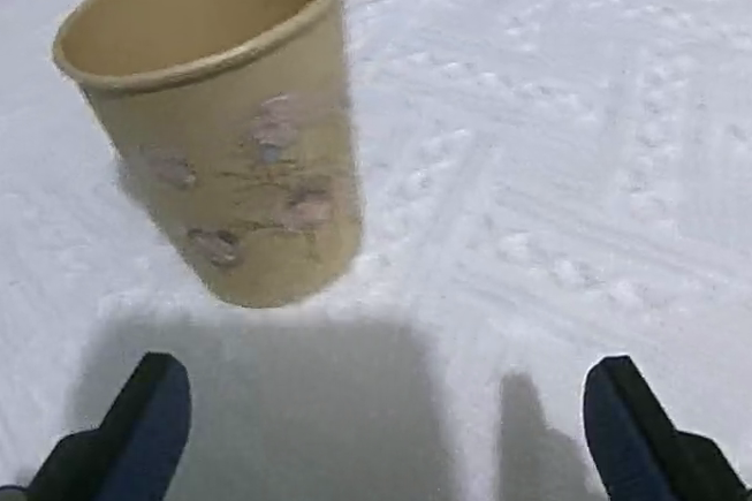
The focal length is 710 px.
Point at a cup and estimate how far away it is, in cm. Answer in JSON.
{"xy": [209, 63], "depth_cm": 13.6}
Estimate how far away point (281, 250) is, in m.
0.180
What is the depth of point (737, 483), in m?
0.078
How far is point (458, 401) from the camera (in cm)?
16.2
